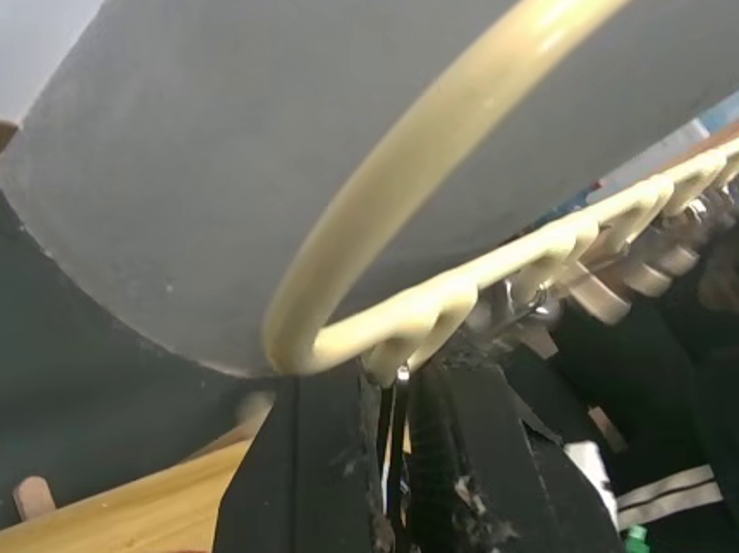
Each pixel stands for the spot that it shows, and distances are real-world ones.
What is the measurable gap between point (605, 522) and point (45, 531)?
258 mm

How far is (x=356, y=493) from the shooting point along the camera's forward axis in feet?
0.21

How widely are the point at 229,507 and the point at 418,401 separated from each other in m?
0.03

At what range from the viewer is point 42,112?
102.2 cm

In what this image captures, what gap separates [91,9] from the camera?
942 millimetres

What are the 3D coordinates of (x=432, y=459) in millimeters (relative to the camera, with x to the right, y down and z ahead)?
(7, 20, 72)

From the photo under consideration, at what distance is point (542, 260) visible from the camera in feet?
0.32

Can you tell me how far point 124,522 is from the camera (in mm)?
284

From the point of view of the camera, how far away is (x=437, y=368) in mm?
78

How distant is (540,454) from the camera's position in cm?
7.0

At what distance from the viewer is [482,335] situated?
8.8 centimetres

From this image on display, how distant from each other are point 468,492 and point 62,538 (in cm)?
25.2

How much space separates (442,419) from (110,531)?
0.834 ft

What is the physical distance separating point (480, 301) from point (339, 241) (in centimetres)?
3.3

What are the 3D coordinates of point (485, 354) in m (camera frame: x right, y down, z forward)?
(0.014, 0.009, 0.081)

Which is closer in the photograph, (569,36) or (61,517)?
(569,36)

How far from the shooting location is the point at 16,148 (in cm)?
106.5

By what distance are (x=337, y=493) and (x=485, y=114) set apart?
0.120 feet

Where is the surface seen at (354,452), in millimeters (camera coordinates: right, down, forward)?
(-2, 18, 67)
